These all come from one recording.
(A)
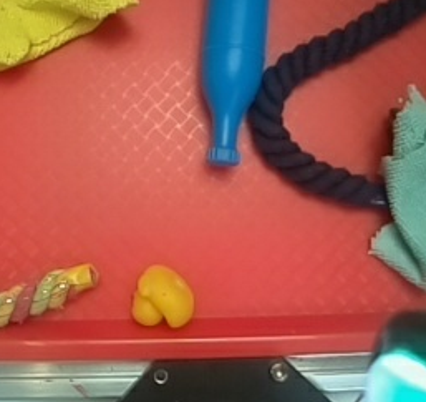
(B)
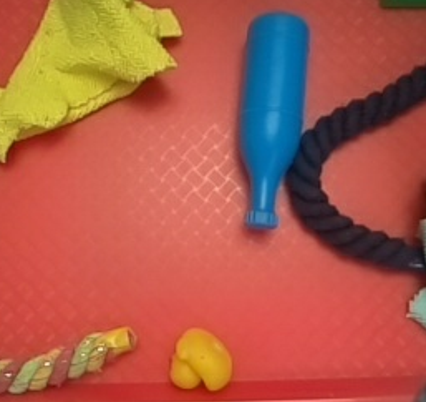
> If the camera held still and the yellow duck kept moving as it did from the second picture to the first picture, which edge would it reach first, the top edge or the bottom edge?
the top edge
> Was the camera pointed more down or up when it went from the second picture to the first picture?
down
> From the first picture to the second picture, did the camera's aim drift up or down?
up
